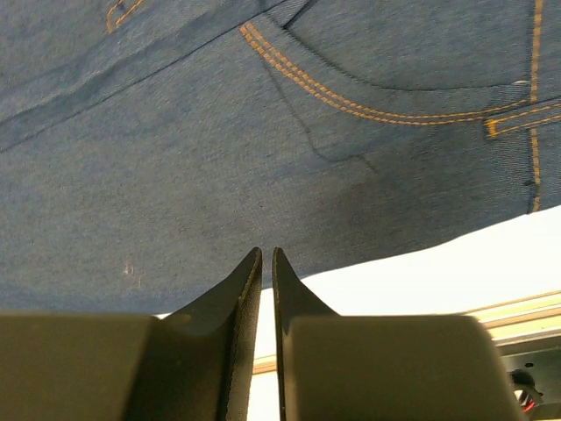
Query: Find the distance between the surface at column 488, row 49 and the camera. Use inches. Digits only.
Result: 6.1
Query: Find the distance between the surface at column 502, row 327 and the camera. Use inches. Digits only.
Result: 10.4
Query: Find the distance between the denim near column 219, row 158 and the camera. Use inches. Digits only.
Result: 8.7
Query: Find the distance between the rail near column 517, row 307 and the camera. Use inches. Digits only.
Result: 9.9
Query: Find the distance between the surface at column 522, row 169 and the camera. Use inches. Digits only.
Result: 6.9
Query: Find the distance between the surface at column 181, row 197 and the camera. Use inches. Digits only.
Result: 9.4
